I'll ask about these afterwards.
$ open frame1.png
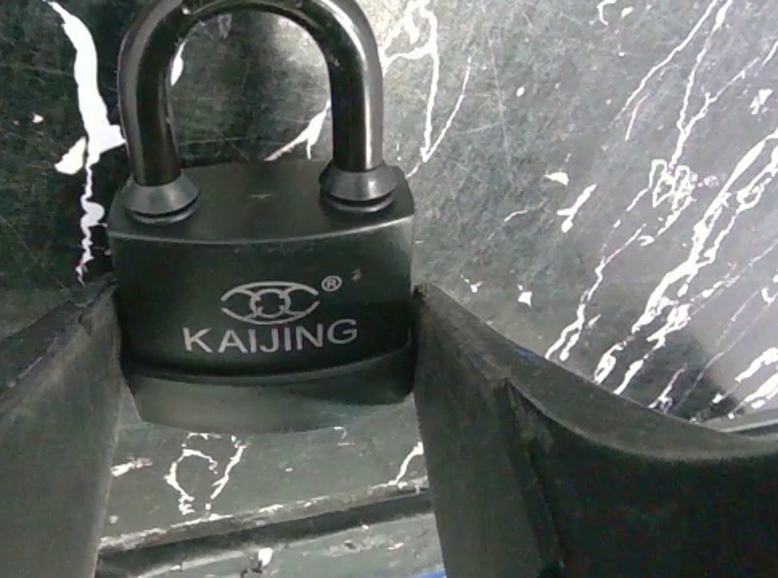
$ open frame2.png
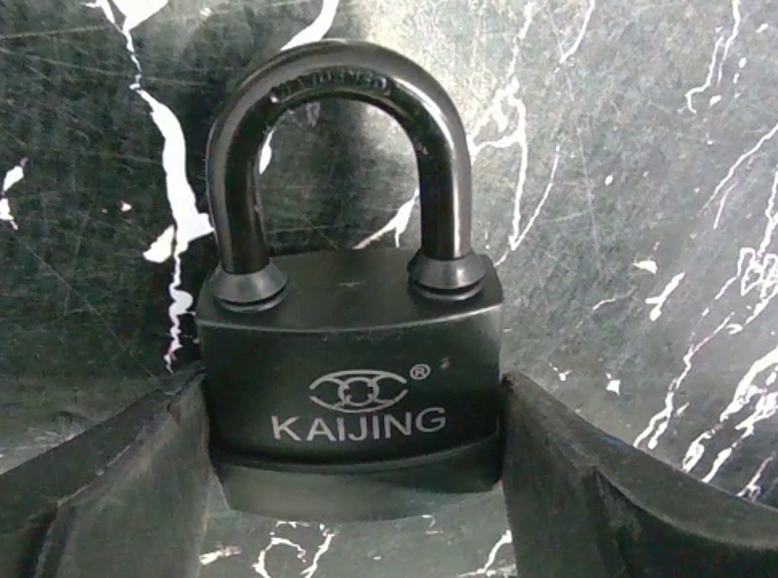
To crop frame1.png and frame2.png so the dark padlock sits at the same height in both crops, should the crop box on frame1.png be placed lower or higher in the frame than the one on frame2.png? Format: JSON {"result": "higher"}
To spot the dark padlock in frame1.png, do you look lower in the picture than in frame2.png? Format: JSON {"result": "no"}
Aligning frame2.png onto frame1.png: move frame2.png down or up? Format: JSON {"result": "up"}
